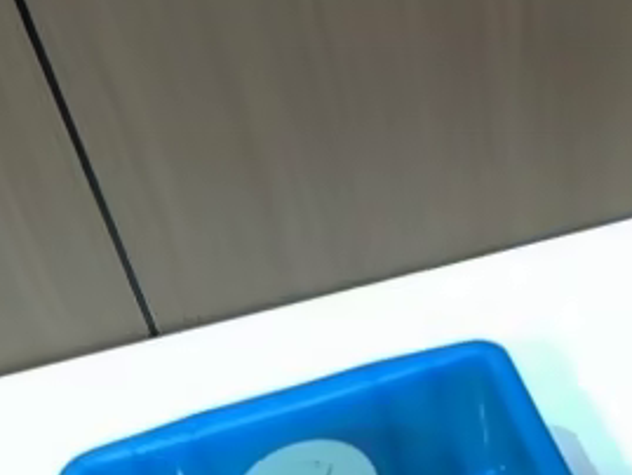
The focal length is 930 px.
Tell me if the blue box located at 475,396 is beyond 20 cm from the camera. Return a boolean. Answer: True
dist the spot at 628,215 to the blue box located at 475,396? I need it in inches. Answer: 8.4 in.
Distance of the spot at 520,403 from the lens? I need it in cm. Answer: 33.7 cm.
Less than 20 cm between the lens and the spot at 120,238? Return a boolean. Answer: False
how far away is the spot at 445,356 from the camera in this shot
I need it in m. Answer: 0.369 m.
